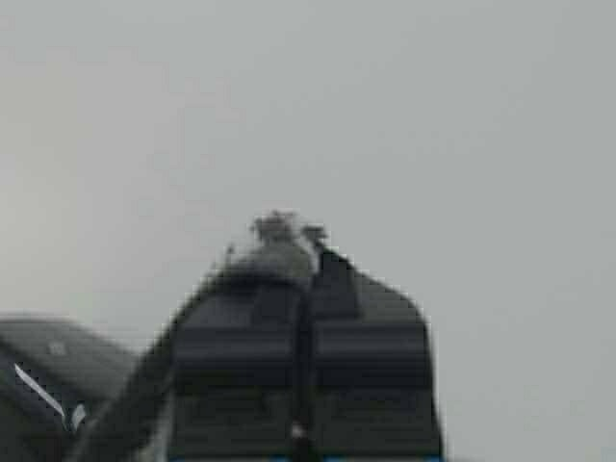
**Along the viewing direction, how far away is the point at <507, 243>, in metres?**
Close to 0.504 metres.

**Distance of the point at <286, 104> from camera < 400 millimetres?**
no

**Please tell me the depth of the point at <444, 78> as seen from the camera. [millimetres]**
I'd estimate 543 millimetres.

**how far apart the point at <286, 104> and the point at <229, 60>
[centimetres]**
Close to 8.5 centimetres.

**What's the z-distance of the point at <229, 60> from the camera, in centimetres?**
About 63.3 centimetres from the camera.

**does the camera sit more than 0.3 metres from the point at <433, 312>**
yes

